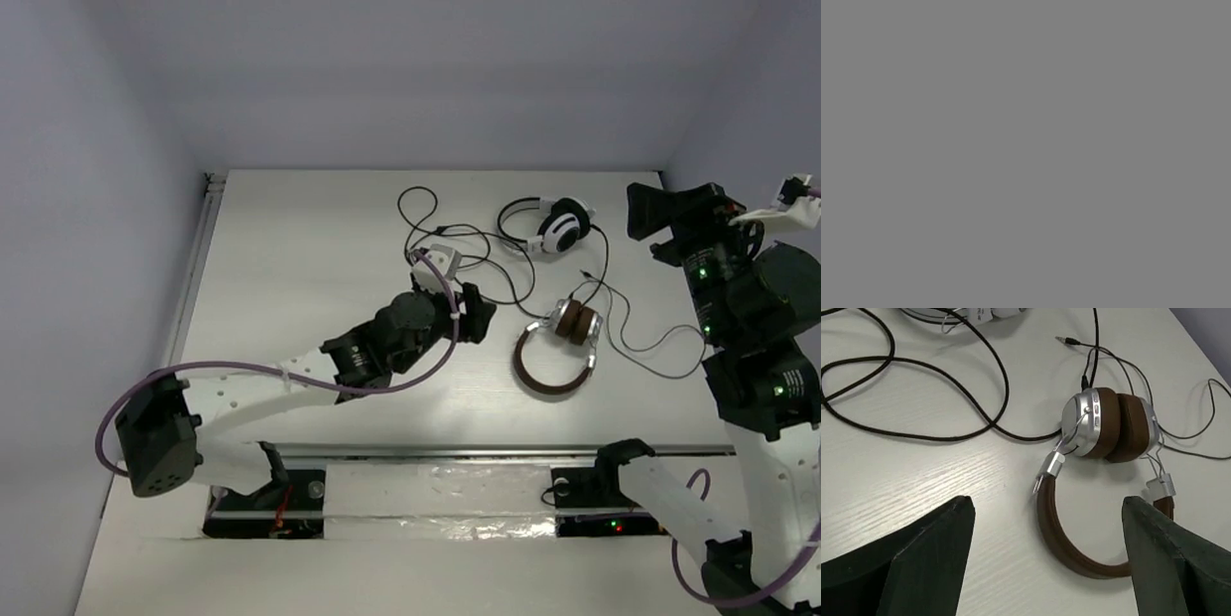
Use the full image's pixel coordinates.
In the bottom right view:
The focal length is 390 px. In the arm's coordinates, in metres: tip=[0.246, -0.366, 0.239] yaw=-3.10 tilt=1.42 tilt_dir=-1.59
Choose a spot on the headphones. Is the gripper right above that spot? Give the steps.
Headphones: at (1103, 430)
Spot straight below the gripper: (956, 602)
Error right in the image ≈ 0.118 m
Error up in the image ≈ 0.164 m
Image right, in the arm's axes = (cos(yaw), sin(yaw)) = (cos(-3.10), sin(-3.10)) = (-0.999, -0.042)
Image up, in the arm's axes = (-sin(yaw), cos(yaw)) = (0.042, -0.999)
Move = error right × image right + error up × image up = 0.118 × (-0.999, -0.042) + 0.164 × (0.042, -0.999) = (-0.111, -0.169) m
Target = tip + move = (0.246, -0.366) + (-0.111, -0.169) = (0.135, -0.535) m
Length of the move = √((-0.111)² + (-0.169)²) = 0.202 m
Lined up (within 0.02 m)? 0.202 ≥ 0.02, so no
